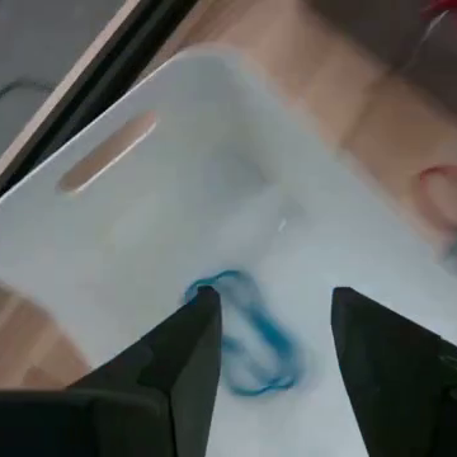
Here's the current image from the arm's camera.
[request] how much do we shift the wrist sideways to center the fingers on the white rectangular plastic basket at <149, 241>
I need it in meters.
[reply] Left by 0.06 m
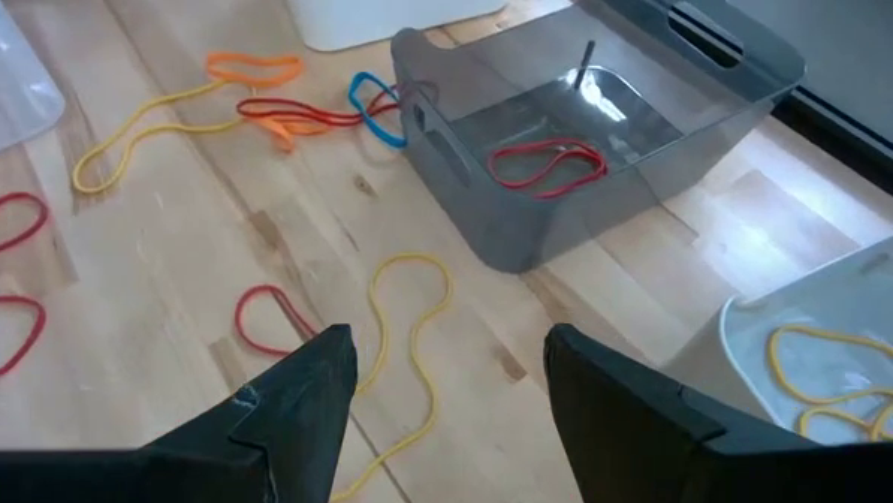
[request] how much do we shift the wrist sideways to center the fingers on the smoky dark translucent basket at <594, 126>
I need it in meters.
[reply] Right by 0.12 m
